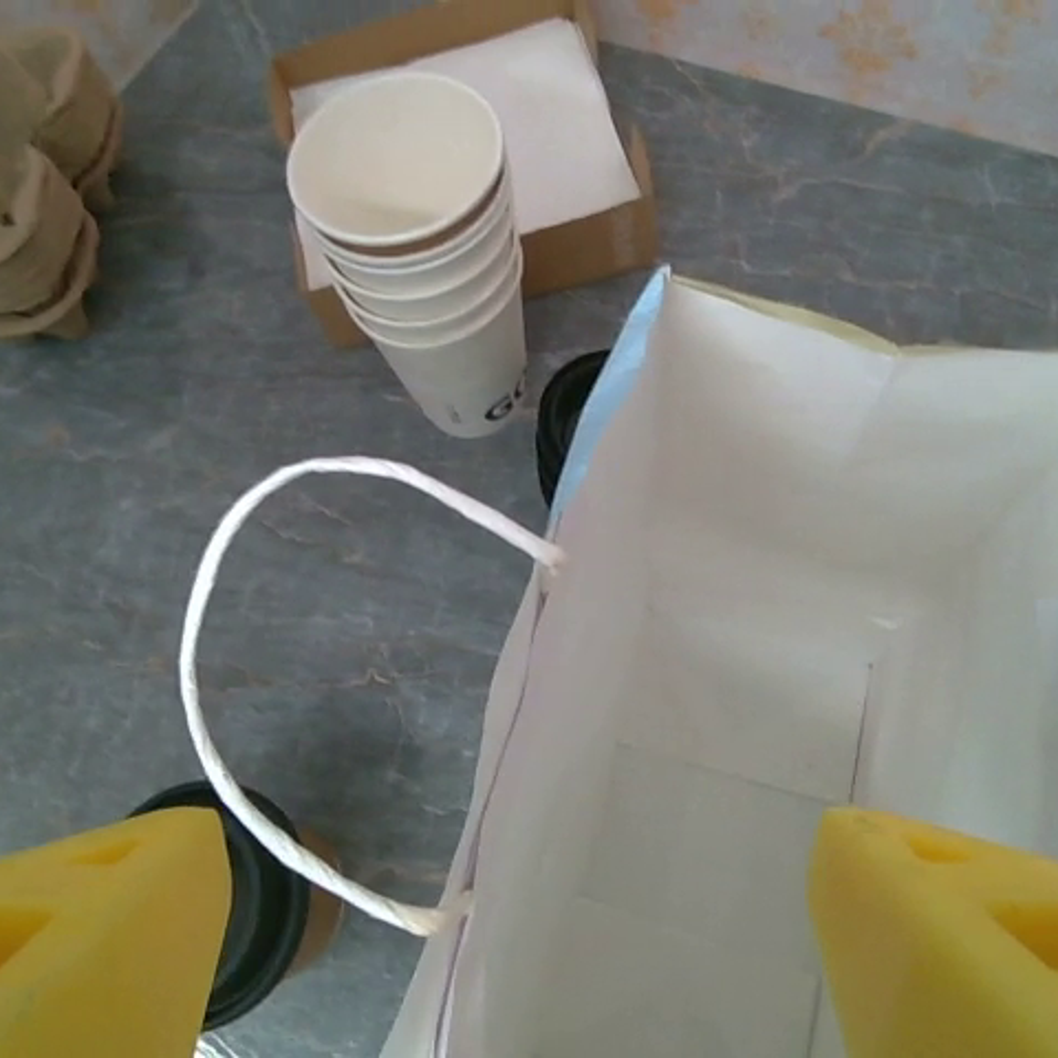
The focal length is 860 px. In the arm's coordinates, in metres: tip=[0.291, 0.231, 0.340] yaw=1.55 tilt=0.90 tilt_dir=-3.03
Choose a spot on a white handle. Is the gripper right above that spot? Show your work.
White handle: pixel (419, 920)
Spot straight below the gripper: (633, 901)
Gap right in the picture ~ -0.024 m
Gap up in the picture ~ -0.007 m
Picture right, in the arm's axes = (cos(yaw), sin(yaw)) = (cos(1.55), sin(1.55)) = (0.021, 1.000)
Picture up, in the arm's axes = (-sin(yaw), cos(yaw)) = (-1.000, 0.021)
Move = gap right * picture right + gap up * picture up = -0.024 * (0.021, 1.000) + (-0.007) * (-1.000, 0.021) = (0.006, -0.024) m
New position = tip + move = (0.291, 0.231) + (0.006, -0.024) = (0.297, 0.207) m
Distance to move = sqrt(0.006**2 + (-0.024)**2) = 0.025 m
Lined up (within 0.02 m)? 0.025 >= 0.02, so no
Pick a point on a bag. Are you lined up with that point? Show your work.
Bag: pixel (880, 574)
Spot straight below the gripper: (633, 901)
Gap right in the picture ~ 0.098 m
Gap up in the picture ~ 0.104 m
Picture right, in the arm's axes = (cos(yaw), sin(yaw)) = (cos(1.55), sin(1.55)) = (0.021, 1.000)
Picture up, in the arm's axes = (-sin(yaw), cos(yaw)) = (-1.000, 0.021)
Move = gap right * picture right + gap up * picture up = 0.098 * (0.021, 1.000) + 0.104 * (-1.000, 0.021) = (-0.102, 0.100) m
New position = tip + move = (0.291, 0.231) + (-0.102, 0.100) = (0.189, 0.331) m
Distance to move = sqrt((-0.102)**2 + 0.100**2) = 0.143 m
Lined up (within 0.02 m)? 0.143 >= 0.02, so no
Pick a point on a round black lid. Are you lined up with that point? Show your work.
Round black lid: pixel (267, 915)
Spot straight below the gripper: (633, 901)
Gap right in the picture ~ -0.127 m
Gap up in the picture ~ -0.007 m
Picture right, in the arm's axes = (cos(yaw), sin(yaw)) = (cos(1.55), sin(1.55)) = (0.021, 1.000)
Picture up, in the arm's axes = (-sin(yaw), cos(yaw)) = (-1.000, 0.021)
Move = gap right * picture right + gap up * picture up = -0.127 * (0.021, 1.000) + (-0.007) * (-1.000, 0.021) = (0.004, -0.127) m
New position = tip + move = (0.291, 0.231) + (0.004, -0.127) = (0.295, 0.104) m
Distance to move = sqrt(0.004**2 + (-0.127)**2) = 0.127 m
Lined up (within 0.02 m)? 0.127 >= 0.02, so no
